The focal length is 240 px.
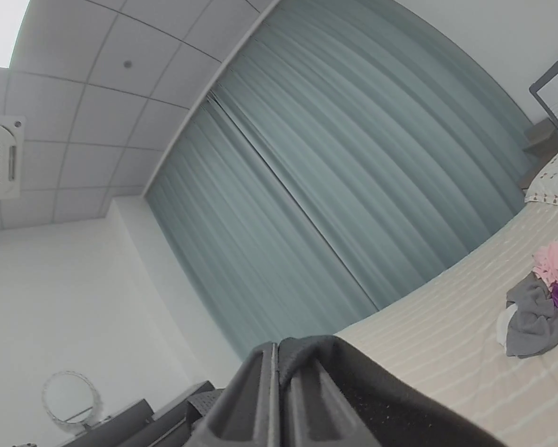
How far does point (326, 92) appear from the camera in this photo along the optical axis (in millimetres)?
1745

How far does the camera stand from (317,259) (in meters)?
1.95

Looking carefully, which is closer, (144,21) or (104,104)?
(144,21)

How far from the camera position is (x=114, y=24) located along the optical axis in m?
1.20

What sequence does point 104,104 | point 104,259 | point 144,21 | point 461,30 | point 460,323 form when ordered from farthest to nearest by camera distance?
point 104,259
point 104,104
point 144,21
point 461,30
point 460,323

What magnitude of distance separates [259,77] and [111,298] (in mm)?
2734

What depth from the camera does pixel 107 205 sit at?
270.7 cm

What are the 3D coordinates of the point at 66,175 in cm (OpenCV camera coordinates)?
(-212.5, -47.6, 193.1)

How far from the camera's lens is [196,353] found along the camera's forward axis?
2255 mm

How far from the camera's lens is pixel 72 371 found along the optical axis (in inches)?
62.45

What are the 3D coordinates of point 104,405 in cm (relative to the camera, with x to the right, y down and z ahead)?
(-157.3, 165.7, 160.2)

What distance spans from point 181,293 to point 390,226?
222.9 cm

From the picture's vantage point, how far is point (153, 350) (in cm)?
227.9

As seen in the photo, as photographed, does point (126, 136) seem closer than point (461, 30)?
No

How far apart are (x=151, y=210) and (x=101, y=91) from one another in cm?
170.7

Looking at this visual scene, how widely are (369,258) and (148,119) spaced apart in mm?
2385

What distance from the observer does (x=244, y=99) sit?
2.11m

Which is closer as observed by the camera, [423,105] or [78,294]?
[423,105]

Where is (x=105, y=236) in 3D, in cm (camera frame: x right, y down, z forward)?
(-218.3, 17.2, 266.8)

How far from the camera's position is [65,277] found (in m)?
2.06

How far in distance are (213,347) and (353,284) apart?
164.6cm

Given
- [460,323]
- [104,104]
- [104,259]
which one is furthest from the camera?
[104,259]

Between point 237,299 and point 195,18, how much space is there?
8.547ft
